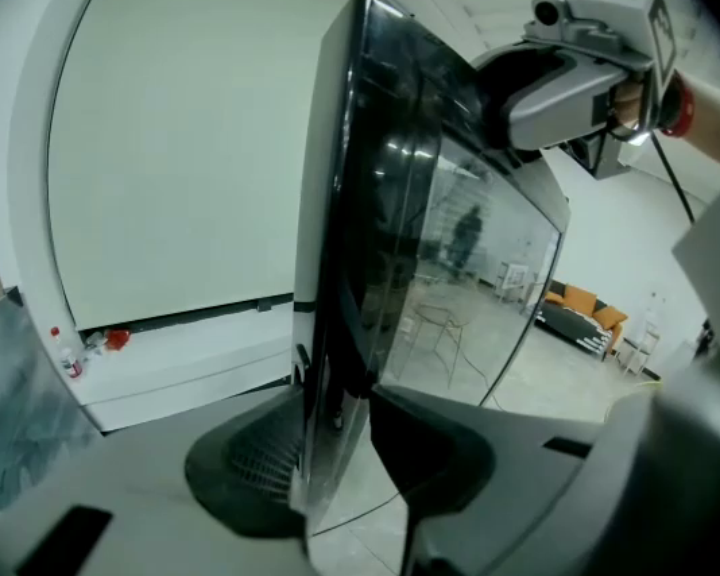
Q: Camera distance of pixel column 228, row 242? Report lengths in mm. Leave out the unit.
A: 744
Q: I'm checking: pixel column 263, row 107 further than 380 mm from the camera? (Y/N)
A: Y.
Q: For this image, determine the depth of pixel column 220, row 283. Report lengths in mm. Leave out the unit.
A: 780
Q: Pixel column 216, row 372 from pixel column 181, row 363, distance? Report lengths in mm. Leave out the unit.
A: 161
Q: Need to know the nearer one: pixel column 181, row 363 or pixel column 275, row 290.
A: pixel column 181, row 363
Q: Estimate the camera's range to pixel column 216, row 372. Report lengths in mm. Leave out the unit.
A: 721
